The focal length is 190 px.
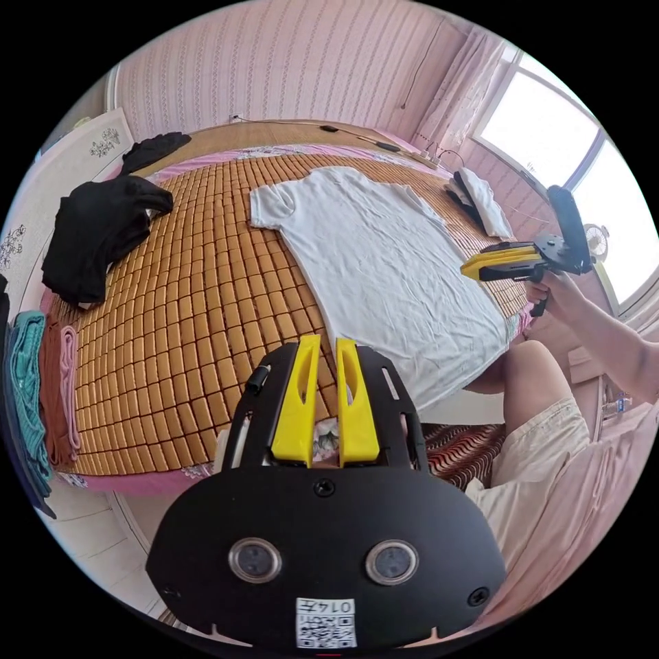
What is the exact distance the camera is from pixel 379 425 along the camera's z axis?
0.07 metres

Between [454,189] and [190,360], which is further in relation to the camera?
[454,189]

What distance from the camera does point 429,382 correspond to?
0.940ft

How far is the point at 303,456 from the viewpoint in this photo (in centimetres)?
5.9

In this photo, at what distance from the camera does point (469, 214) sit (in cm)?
61.7

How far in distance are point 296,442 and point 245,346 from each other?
0.21 m

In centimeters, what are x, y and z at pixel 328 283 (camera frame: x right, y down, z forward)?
(-0.6, -8.6, 31.0)

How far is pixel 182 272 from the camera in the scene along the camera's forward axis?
0.878 ft

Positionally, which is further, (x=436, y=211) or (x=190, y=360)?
(x=436, y=211)

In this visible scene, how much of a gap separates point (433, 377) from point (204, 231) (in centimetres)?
51.5

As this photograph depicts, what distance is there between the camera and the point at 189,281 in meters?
0.26

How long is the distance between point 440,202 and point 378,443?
87.6 cm

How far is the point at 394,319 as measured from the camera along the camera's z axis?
0.31 metres

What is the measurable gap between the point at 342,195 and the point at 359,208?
6.9 cm

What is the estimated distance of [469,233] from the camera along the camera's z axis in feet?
1.75

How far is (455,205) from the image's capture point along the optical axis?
0.62m

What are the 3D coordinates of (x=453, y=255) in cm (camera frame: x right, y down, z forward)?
(32.2, -21.4, 42.9)

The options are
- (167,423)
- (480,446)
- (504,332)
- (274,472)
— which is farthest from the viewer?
(504,332)

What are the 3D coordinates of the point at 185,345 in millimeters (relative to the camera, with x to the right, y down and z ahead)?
(-211, 13, 229)

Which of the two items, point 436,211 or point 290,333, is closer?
point 290,333

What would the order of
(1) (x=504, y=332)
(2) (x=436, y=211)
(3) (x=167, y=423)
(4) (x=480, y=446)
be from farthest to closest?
(2) (x=436, y=211), (1) (x=504, y=332), (4) (x=480, y=446), (3) (x=167, y=423)

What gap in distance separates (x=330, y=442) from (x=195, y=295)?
0.980 ft

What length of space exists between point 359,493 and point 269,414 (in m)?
0.04
